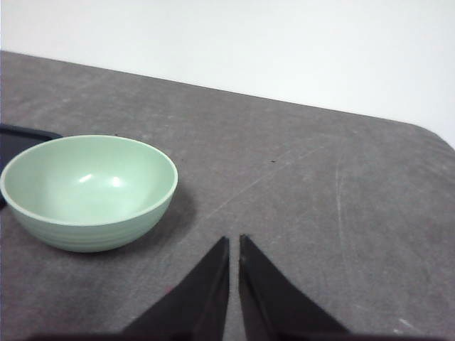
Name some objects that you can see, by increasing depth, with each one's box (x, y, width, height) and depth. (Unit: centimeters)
light green bowl: [0, 135, 178, 117]; 33.6 cm
black tray: [0, 124, 62, 85]; 39.1 cm

